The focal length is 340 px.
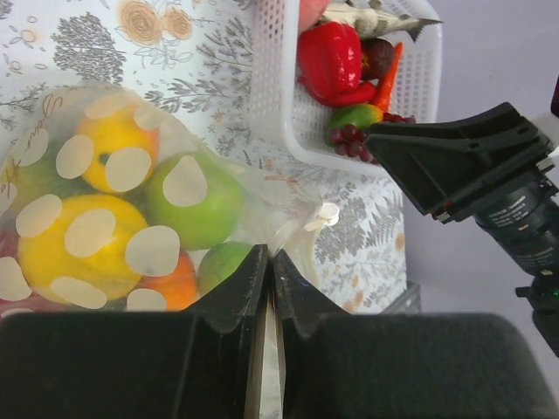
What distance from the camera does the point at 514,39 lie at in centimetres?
55.9

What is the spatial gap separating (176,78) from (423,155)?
25.4cm

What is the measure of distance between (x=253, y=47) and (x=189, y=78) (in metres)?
0.10

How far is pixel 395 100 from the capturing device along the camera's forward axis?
58.3 cm

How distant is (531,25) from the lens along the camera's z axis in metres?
0.54

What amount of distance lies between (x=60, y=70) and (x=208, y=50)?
15.5 centimetres

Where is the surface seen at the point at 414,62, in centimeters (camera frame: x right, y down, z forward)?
(23.7, -25.1, 56.7)

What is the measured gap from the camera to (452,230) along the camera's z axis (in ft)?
2.35

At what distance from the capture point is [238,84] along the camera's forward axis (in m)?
0.41

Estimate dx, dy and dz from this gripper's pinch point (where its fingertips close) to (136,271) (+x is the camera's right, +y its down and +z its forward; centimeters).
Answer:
(-6.8, 1.2, 2.4)

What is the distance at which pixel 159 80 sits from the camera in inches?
13.50

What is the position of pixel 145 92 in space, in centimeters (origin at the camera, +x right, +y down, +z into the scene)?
(-12.5, -11.9, 33.4)

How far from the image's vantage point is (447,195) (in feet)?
0.92

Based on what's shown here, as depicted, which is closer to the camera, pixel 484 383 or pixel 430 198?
pixel 484 383

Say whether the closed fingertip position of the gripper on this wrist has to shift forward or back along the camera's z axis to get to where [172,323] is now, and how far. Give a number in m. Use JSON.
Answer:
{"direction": "back", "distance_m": 0.117}

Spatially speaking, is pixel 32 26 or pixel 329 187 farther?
pixel 329 187

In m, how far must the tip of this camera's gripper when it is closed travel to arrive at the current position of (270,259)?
0.02

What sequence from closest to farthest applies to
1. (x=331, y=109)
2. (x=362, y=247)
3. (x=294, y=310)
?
(x=294, y=310)
(x=331, y=109)
(x=362, y=247)

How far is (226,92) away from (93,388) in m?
0.40

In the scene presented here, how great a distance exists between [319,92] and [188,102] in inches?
7.10

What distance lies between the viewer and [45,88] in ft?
0.91

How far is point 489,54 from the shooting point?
587mm

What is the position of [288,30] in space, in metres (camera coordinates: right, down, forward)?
(0.015, -0.169, 0.317)

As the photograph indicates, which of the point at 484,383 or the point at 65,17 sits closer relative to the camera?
the point at 484,383

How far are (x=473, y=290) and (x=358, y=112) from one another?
492mm

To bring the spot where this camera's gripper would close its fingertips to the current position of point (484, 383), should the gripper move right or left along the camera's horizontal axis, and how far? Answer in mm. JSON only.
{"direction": "right", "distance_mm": 20}

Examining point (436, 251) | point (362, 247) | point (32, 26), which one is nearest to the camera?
point (32, 26)
